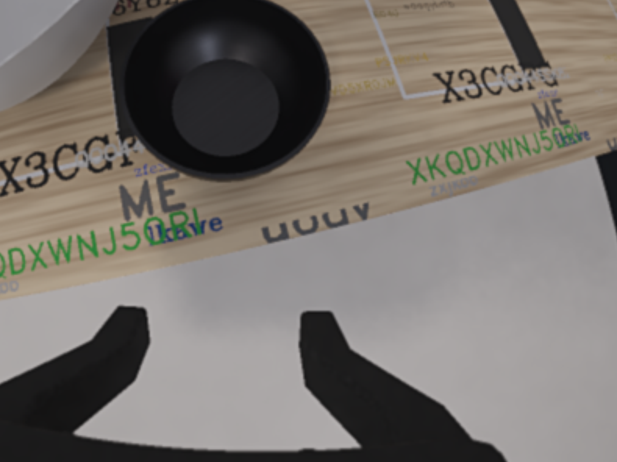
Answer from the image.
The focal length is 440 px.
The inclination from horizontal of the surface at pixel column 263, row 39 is 52 degrees.
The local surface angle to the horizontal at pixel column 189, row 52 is 44 degrees.
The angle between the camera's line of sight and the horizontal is 77 degrees.
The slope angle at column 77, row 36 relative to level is 72 degrees.
